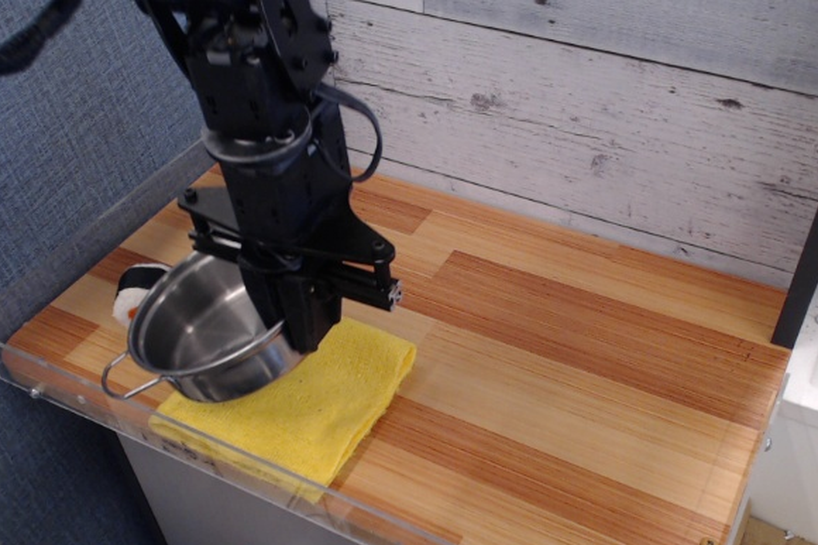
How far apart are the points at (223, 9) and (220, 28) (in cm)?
3.9
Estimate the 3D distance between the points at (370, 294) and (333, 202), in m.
0.04
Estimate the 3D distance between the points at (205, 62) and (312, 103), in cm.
4.9
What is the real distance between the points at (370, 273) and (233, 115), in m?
0.08
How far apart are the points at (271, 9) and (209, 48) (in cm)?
3.2
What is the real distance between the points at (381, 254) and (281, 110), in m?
0.07
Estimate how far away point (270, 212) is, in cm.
32.9
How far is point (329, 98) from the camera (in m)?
0.33
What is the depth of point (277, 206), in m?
0.33
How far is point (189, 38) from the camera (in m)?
0.30
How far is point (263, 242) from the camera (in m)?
0.34
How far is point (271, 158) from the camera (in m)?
0.30
